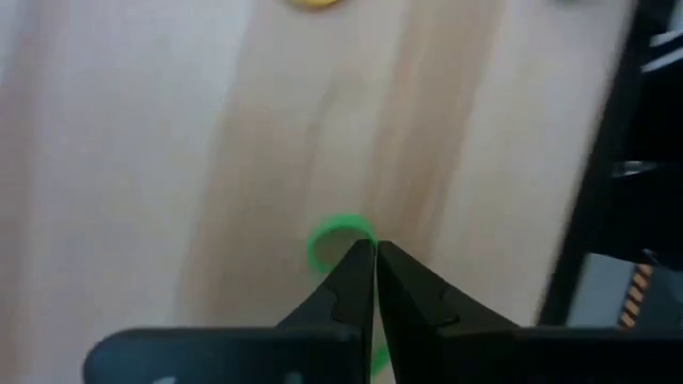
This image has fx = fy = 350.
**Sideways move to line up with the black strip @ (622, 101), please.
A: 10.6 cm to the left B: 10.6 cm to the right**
B: 10.6 cm to the right

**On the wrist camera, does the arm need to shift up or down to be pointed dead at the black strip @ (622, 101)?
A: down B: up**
B: up

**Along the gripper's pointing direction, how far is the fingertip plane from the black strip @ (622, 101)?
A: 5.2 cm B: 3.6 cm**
A: 5.2 cm

